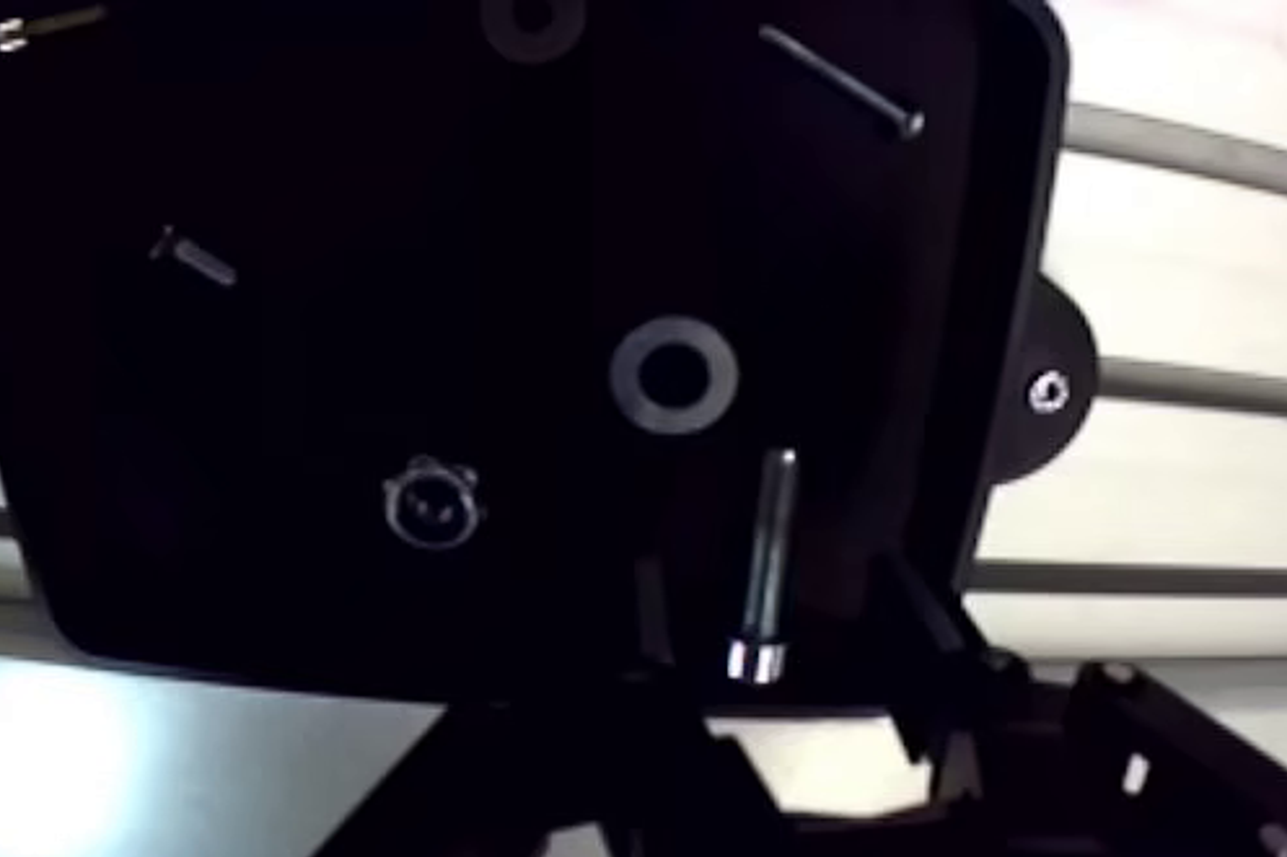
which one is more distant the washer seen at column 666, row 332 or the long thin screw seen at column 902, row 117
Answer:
The washer
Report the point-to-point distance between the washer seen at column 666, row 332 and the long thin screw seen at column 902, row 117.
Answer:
5.7 centimeters
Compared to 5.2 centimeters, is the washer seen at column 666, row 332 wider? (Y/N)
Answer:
N
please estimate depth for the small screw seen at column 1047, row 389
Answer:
17.7 centimeters
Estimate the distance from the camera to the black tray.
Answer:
16.5 centimeters
